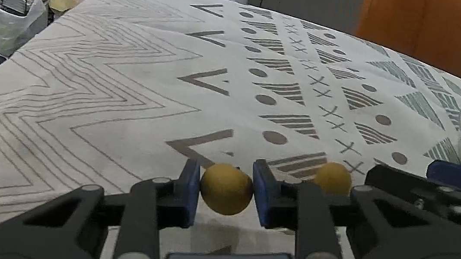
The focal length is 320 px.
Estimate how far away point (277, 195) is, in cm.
10.4
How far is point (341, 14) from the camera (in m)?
1.67
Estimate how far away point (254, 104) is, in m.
0.26
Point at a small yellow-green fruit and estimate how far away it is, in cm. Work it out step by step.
Pixel: (225, 185)
Endpoints: (215, 211), (236, 167)
Apparent size = √((236 − 215)² + (211 − 167)²) = 49 px
Actual size ≈ 2.1 cm
Distance from the camera = focal length × actual size ÷ apparent size = 320 × 2.1 ÷ 49 = 13.7 cm
